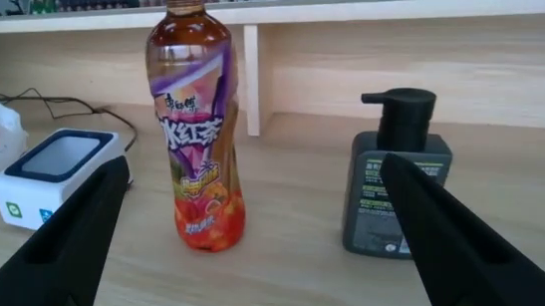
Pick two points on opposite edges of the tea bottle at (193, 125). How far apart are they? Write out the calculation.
Actual size ≈ 5.3 cm
Edges: (162, 128), (236, 122)
Apparent size = √((236 − 162)² + (128 − 122)²) = 74 px
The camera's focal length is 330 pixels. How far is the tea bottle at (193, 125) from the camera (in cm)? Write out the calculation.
Distance = focal length × actual size ÷ apparent size = 330 × 5.3 ÷ 74 = 23.6 cm
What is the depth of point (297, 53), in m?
0.516
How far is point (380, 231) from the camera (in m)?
0.261
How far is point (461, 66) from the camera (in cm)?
45.1
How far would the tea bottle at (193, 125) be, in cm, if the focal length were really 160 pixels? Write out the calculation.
Distance = focal length × actual size ÷ apparent size = 160 × 5.3 ÷ 74 = 11.5 cm
